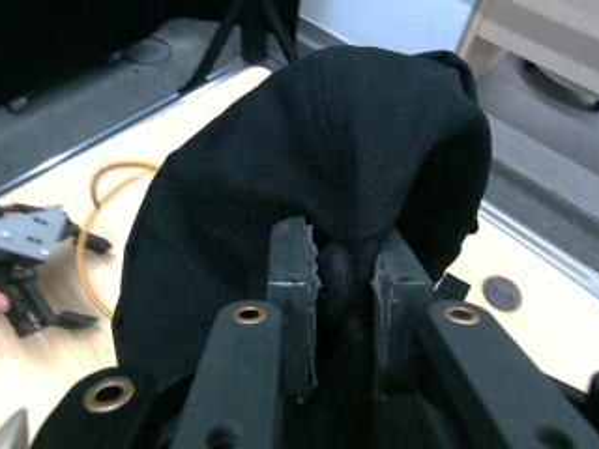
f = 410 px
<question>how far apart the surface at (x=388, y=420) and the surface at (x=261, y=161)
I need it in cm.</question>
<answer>Estimated: 7.6 cm.</answer>
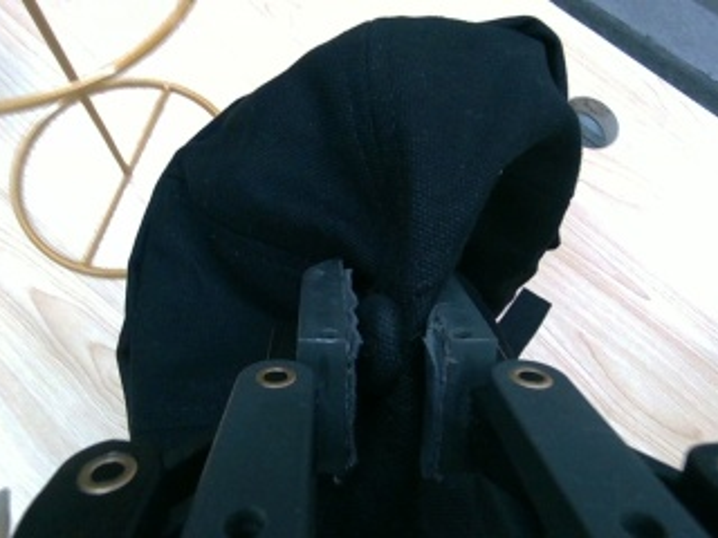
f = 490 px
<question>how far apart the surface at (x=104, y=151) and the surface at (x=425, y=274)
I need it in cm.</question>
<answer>Estimated: 33.1 cm.</answer>
